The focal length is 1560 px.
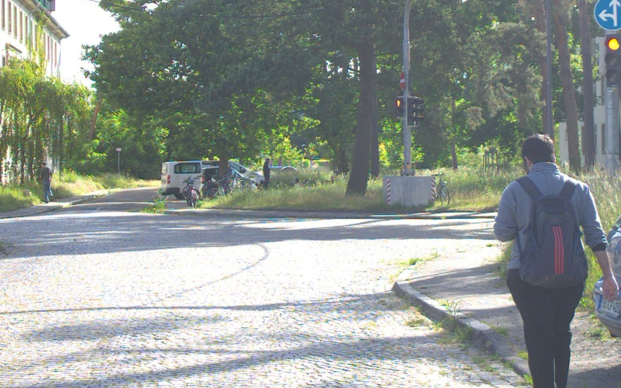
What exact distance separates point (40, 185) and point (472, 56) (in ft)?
69.5

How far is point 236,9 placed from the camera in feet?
213

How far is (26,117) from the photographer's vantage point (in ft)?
261

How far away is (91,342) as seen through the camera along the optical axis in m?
13.4

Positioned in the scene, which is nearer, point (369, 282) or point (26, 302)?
point (26, 302)

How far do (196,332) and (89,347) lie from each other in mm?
1337

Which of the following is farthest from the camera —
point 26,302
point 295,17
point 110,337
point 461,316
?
point 295,17

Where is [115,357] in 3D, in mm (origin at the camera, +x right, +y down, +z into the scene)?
(-1550, 1293, 12389)

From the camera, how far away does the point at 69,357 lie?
40.3ft

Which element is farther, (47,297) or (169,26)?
(169,26)

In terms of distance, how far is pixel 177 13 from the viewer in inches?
2554

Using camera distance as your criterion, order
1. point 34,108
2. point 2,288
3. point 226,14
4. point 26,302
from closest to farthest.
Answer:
point 26,302
point 2,288
point 226,14
point 34,108

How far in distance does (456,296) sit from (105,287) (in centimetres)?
464

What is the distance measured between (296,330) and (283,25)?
3937 centimetres

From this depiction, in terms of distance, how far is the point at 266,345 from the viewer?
1315 cm

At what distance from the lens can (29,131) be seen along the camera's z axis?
7710 centimetres

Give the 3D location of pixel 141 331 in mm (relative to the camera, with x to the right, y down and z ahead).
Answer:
(-1545, 1246, 14220)

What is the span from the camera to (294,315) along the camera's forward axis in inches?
620

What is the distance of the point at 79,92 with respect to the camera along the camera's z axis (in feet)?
252

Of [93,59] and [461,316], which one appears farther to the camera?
[93,59]

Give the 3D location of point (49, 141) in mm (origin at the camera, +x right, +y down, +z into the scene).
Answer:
(-13048, -2595, 77684)

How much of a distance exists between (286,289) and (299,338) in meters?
5.44

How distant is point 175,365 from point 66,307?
16.6 feet
